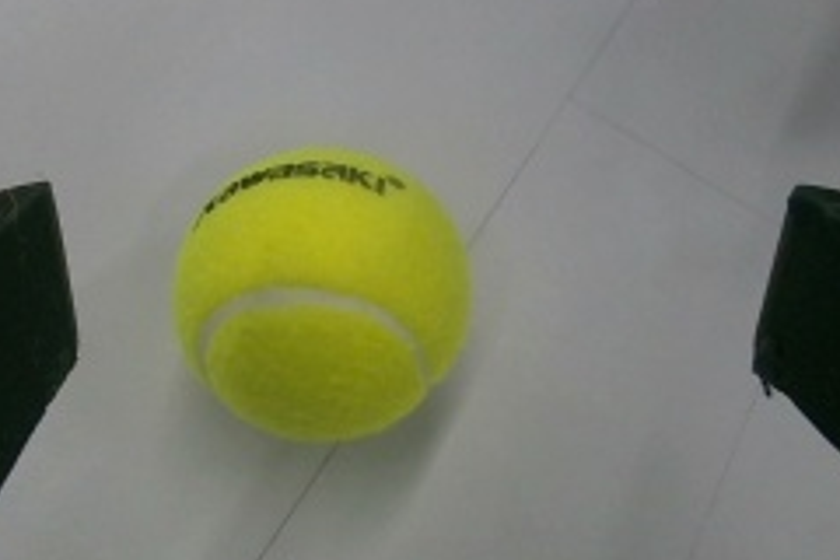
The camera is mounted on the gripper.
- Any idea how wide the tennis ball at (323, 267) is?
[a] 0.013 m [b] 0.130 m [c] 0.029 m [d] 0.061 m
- [d] 0.061 m
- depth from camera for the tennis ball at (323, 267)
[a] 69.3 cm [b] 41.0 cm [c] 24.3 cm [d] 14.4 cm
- [d] 14.4 cm
